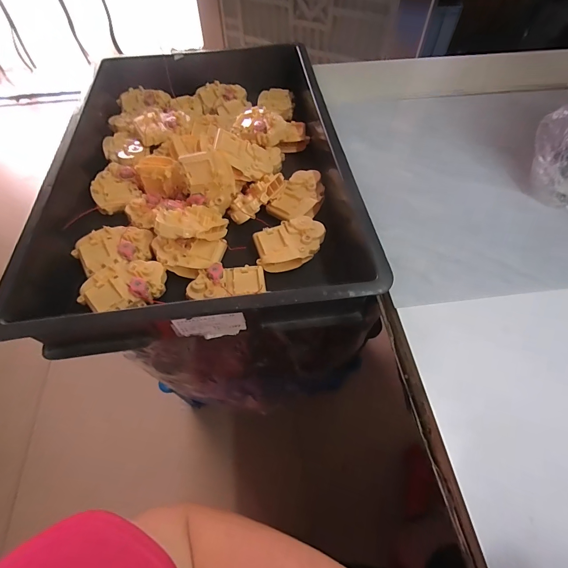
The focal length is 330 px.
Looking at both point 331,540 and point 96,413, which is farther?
point 96,413

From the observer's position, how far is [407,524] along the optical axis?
630mm

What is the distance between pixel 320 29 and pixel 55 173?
158.8 centimetres

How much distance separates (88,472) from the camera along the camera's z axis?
92.4 centimetres

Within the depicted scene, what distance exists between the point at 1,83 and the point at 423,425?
9.324 feet

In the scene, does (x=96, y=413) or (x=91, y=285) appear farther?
(x=96, y=413)

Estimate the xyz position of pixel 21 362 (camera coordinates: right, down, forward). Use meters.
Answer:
(-0.879, 0.264, 1.102)

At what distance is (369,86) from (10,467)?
4.301 feet

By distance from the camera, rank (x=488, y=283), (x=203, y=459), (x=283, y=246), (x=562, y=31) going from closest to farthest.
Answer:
(x=488, y=283), (x=283, y=246), (x=203, y=459), (x=562, y=31)

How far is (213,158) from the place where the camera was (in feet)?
1.470

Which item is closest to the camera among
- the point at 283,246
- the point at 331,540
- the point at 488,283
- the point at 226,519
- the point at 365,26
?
the point at 226,519

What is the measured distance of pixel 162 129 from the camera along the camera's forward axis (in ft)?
1.847

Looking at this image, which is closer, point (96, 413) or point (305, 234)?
point (305, 234)

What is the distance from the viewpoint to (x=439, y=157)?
49.0cm

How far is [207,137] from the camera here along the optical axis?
0.512m

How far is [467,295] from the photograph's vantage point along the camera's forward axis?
36.8 cm

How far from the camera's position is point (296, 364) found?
0.548m

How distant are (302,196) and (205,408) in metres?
0.760

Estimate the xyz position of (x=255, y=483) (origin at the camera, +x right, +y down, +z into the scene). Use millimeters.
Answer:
(-80, 565, 934)

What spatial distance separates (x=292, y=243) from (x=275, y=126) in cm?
22.8

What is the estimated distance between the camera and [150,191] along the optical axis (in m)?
0.499

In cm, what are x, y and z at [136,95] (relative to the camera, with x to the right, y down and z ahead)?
(-29.3, -37.3, 65.2)

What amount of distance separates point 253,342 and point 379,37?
1651 millimetres
